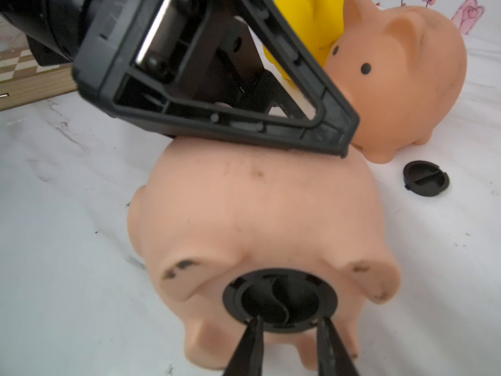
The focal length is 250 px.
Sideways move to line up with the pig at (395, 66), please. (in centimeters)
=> 6.8 right
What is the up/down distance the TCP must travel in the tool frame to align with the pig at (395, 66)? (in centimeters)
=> 8.2 up
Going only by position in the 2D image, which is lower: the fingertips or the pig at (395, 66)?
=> the fingertips
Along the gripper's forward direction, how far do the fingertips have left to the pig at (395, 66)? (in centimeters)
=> 11.7
